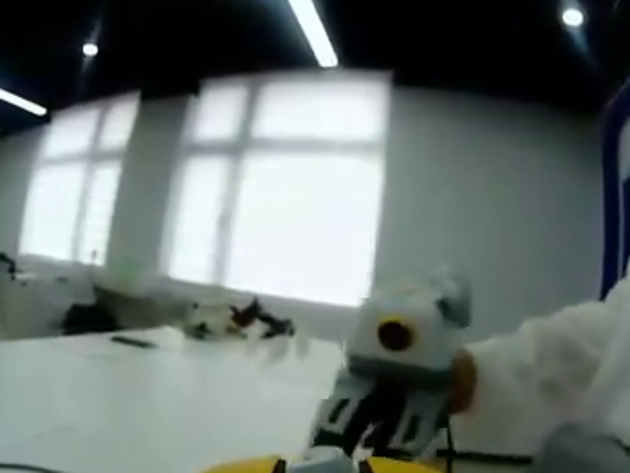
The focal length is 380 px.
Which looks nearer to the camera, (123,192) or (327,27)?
(327,27)

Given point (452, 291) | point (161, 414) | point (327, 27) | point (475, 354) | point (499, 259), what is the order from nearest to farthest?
point (452, 291)
point (475, 354)
point (161, 414)
point (327, 27)
point (499, 259)

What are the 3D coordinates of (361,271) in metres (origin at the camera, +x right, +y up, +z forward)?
(0.309, -0.229, 2.494)

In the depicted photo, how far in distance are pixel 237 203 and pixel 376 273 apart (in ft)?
3.690

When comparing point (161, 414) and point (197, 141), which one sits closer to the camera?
point (161, 414)

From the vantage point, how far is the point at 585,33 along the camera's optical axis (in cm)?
184.9

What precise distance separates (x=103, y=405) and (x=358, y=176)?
2.217 metres

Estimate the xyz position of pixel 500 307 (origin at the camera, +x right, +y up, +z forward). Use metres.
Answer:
(1.211, -0.436, 2.244)

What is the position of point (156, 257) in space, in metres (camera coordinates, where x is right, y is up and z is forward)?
(-1.264, -0.140, 2.858)

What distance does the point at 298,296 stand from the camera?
256.6 cm

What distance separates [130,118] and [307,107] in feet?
5.533

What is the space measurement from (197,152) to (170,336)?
1.816 meters

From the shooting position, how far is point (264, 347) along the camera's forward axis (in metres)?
1.619

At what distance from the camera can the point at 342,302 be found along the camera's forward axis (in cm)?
249.7

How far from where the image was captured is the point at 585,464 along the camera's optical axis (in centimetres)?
18.3

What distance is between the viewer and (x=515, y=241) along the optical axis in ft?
7.479

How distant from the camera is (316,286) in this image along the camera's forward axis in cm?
254.9

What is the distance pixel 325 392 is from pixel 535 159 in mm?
2210

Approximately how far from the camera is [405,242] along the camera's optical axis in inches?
96.58

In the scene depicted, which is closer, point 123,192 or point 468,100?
point 468,100

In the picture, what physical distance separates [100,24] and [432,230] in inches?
123.05

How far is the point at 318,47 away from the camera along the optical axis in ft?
7.461

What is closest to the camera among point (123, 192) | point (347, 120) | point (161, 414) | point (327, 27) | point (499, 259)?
point (161, 414)
